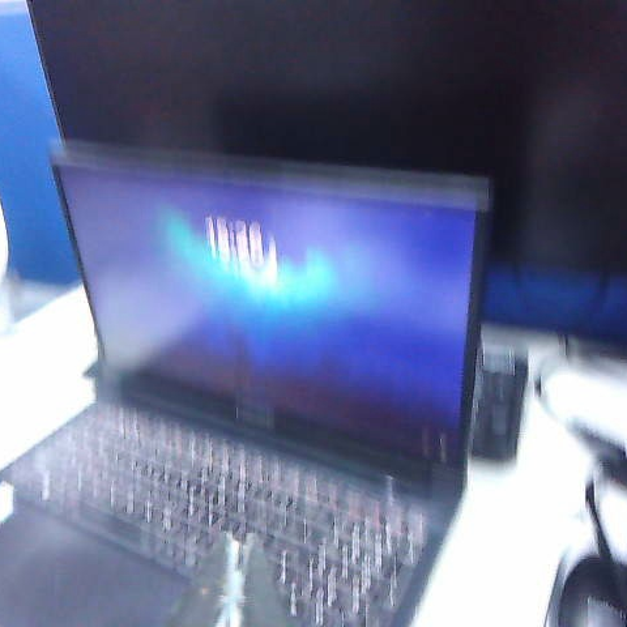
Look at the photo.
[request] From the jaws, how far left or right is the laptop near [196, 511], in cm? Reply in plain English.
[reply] Lining my fingers up with the laptop near [196, 511] takes a sideways move of 7 cm left.
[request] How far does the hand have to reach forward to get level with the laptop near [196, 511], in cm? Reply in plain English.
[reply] Moving straight along its axis, the tool tip reaches the level of the laptop near [196, 511] after 24 cm.
